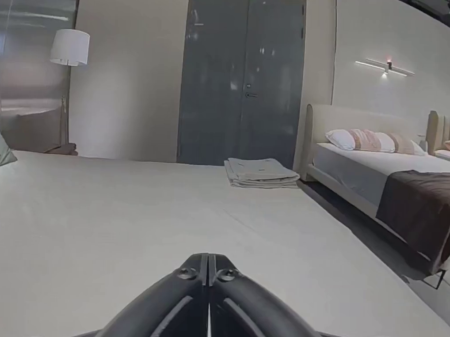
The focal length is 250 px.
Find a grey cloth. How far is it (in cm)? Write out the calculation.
Pixel: (260, 174)
Opposite edges: (226, 173), (297, 173)
Size in the image = 297 − 226 = 71 px
True size ≈ 31.5 cm
Distance from the camera = focal length × true size / size in the image = 250 × 31.5 / 71 = 110.9 cm
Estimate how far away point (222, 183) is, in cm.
107.0
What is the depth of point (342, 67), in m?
2.869
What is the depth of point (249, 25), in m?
2.717
